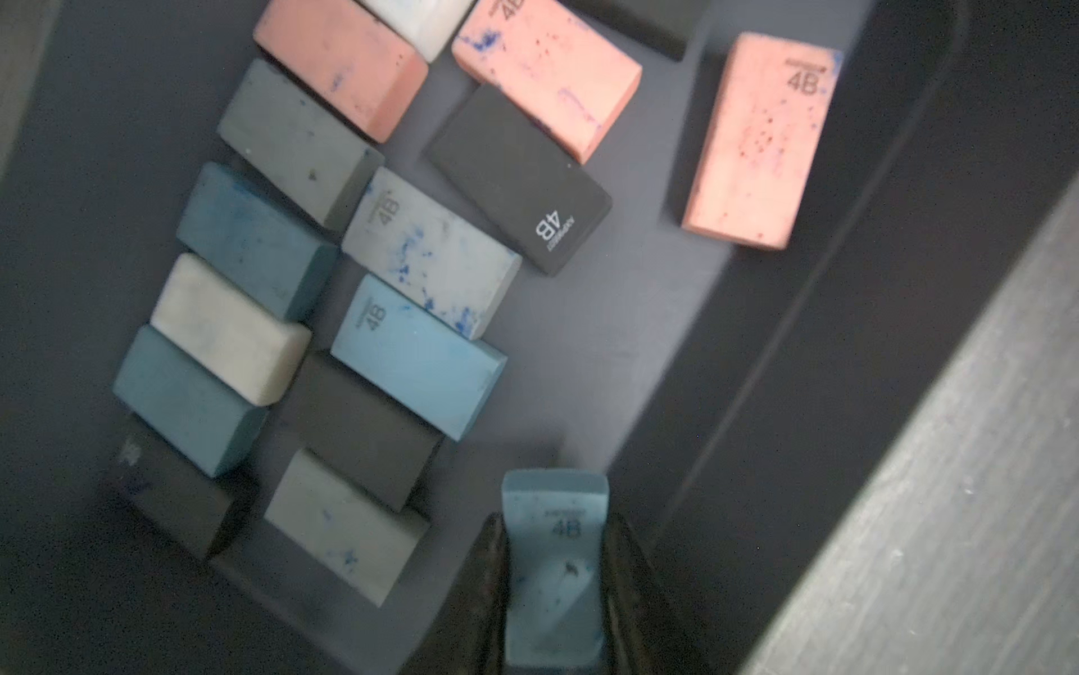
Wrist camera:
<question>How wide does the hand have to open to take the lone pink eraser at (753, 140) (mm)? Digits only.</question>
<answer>27</answer>
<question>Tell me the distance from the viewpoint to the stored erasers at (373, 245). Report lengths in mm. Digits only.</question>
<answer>103</answer>
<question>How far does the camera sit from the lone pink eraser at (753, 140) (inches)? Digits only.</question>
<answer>4</answer>
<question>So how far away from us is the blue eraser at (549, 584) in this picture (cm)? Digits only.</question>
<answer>8</answer>
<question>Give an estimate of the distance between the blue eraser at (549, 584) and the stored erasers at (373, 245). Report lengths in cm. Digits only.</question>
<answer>9</answer>
